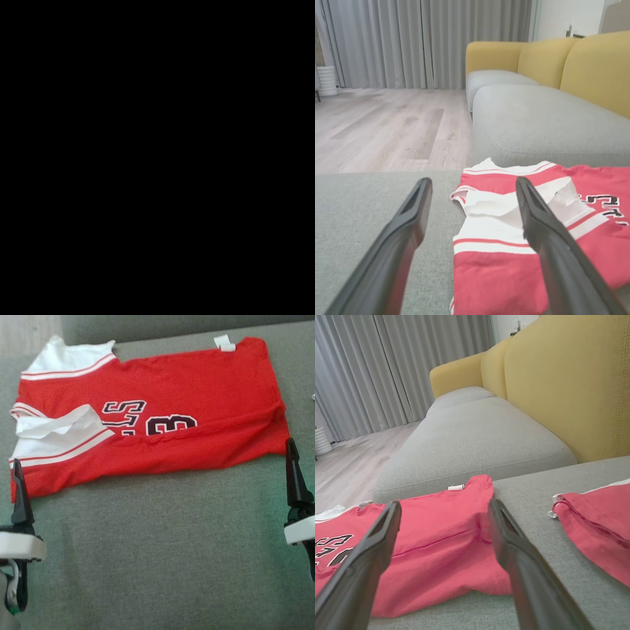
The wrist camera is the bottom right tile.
From where the picture was taken, the surface at x=322, y=471 is about two hundred ten centimetres away.
The 3D distance between the surface at x=322, y=471 and the surface at x=566, y=599 comes to two hundred sixty centimetres.
The depth of the garment located at x=432, y=559 is twenty centimetres.
